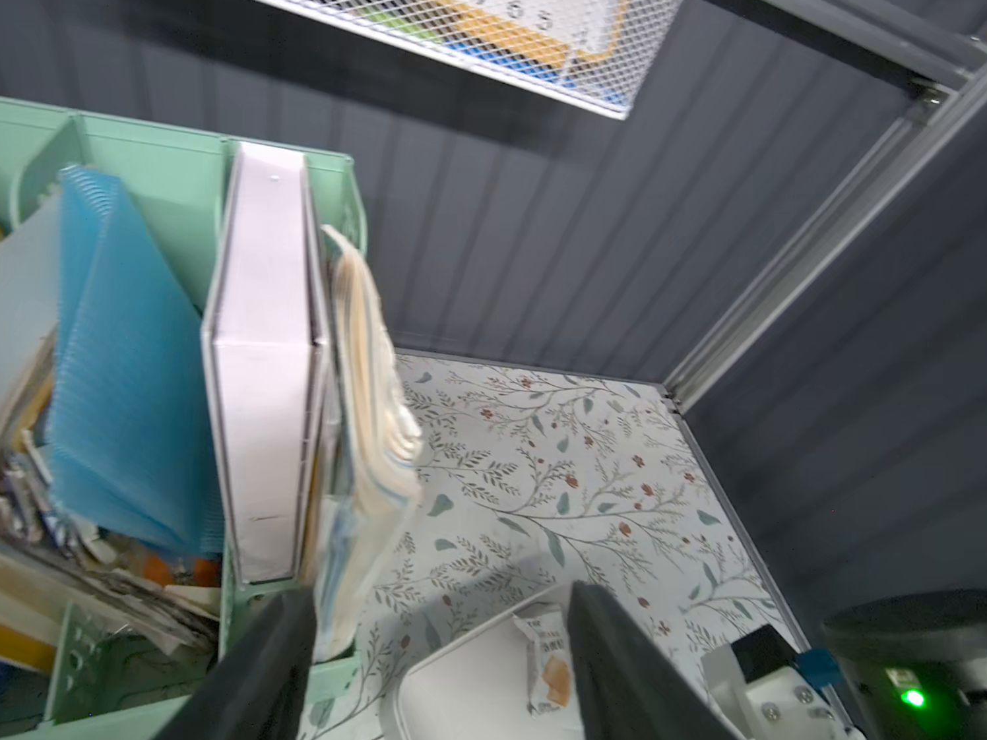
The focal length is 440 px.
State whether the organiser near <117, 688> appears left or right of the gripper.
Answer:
left
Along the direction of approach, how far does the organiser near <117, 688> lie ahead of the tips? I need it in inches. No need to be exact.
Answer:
4 inches
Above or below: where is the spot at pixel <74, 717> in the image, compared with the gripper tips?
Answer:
below
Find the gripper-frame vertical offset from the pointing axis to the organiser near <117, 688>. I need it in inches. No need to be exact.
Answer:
down by 9 inches
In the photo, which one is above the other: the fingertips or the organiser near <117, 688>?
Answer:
the fingertips
